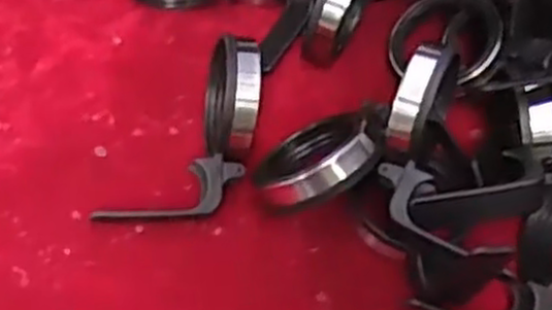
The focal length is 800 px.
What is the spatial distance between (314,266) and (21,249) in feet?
0.521

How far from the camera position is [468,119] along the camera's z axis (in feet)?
1.756

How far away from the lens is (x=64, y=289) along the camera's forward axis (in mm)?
409

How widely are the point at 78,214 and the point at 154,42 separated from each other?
0.463 ft

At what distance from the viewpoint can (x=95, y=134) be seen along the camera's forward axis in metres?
0.473

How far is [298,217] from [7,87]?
197 mm

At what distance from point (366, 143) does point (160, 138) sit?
12.8cm

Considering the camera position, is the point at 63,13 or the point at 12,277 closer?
the point at 12,277

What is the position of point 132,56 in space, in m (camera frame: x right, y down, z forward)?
(-0.093, -0.064, 0.514)

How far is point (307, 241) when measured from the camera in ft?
1.471

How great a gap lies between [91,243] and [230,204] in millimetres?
82

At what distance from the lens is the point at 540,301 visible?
42.1 cm

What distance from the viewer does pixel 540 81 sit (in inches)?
17.79

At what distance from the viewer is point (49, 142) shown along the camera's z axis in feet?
1.520

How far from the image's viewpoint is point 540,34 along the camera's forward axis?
0.493m

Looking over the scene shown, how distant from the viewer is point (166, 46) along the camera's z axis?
52.2 centimetres

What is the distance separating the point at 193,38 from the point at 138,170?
4.33 inches

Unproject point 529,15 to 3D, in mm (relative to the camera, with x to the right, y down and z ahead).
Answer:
(144, -80, 476)

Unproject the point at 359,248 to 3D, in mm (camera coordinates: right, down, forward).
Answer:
(46, 52, 449)

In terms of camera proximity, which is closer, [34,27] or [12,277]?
[12,277]
